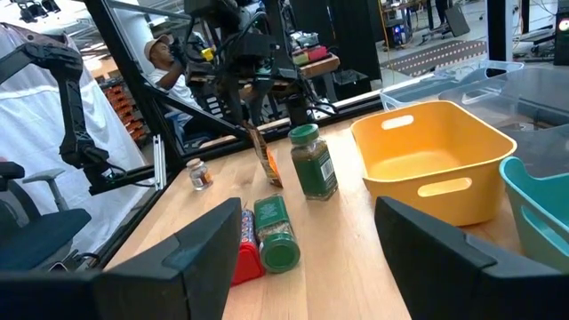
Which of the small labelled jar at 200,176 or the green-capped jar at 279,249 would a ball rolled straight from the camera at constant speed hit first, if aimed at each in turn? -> the green-capped jar
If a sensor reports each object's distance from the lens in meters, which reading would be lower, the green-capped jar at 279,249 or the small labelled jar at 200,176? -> the green-capped jar
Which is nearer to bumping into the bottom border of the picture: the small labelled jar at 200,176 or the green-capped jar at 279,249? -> the green-capped jar
